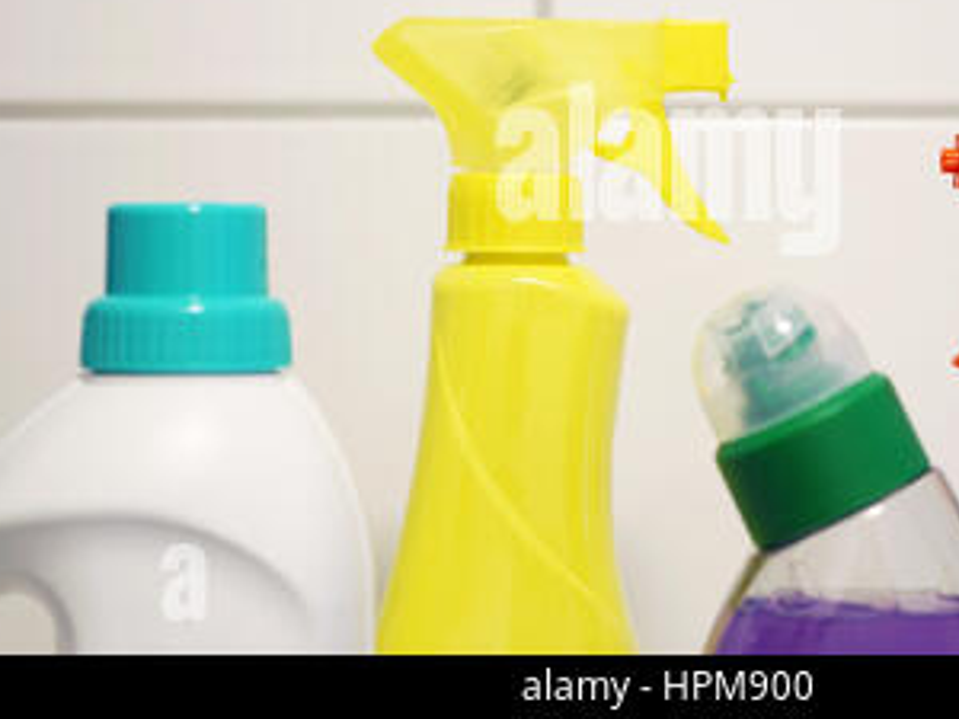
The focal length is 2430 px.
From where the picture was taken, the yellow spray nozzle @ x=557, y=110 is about 61.5 cm away.
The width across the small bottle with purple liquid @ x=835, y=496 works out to 9.2 cm.
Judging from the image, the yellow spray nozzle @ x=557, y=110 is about 8.9 cm long.
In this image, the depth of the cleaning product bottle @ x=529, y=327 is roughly 59.1 cm.
